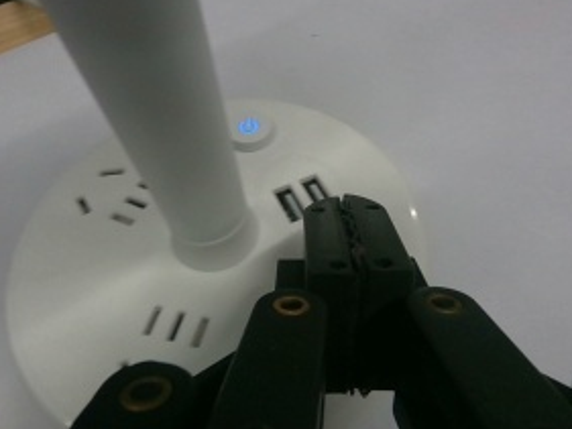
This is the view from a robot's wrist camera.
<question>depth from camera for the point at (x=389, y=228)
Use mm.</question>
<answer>90 millimetres</answer>
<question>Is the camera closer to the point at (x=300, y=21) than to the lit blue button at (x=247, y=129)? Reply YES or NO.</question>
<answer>NO</answer>
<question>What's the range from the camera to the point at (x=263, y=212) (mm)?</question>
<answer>127 millimetres</answer>
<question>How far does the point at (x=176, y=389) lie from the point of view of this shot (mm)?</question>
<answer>57 millimetres</answer>
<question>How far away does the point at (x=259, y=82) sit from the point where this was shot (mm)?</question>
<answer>207 millimetres</answer>
